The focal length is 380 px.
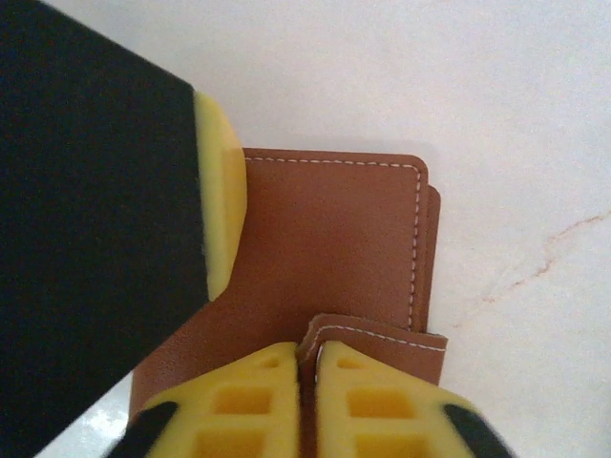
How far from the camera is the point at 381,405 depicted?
0.072 m

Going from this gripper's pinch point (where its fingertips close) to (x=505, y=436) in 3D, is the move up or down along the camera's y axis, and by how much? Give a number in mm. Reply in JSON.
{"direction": "down", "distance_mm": 26}

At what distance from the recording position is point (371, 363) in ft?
0.261

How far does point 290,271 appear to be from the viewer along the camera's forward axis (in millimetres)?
101

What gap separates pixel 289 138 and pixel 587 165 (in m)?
0.088

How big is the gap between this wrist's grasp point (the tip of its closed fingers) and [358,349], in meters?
0.013

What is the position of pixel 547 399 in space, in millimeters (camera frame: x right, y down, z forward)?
(70, 49, 106)

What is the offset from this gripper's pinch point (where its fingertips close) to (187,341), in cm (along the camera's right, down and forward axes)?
(-3.3, -0.3, 0.9)

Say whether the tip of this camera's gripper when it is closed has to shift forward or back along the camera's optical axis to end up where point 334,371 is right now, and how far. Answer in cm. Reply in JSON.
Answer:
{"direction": "back", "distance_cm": 1.8}

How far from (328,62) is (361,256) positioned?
59mm

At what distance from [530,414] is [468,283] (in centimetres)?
4.1

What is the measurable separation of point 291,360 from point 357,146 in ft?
0.207

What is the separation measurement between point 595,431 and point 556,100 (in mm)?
96

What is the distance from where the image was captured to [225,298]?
0.102 meters

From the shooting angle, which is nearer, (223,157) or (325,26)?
(223,157)

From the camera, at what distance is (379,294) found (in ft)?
0.323

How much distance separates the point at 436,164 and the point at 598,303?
62mm

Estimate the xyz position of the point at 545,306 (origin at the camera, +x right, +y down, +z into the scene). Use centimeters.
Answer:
(7.0, 2.3, 10.8)

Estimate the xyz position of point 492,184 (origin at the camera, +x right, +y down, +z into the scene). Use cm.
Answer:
(5.5, -1.3, 11.0)

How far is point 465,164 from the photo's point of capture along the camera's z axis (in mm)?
110

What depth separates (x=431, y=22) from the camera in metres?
0.112

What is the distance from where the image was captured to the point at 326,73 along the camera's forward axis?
11.2 cm

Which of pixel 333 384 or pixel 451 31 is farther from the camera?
pixel 451 31

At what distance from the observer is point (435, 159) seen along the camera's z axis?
110 mm

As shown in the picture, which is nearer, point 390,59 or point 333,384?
point 333,384
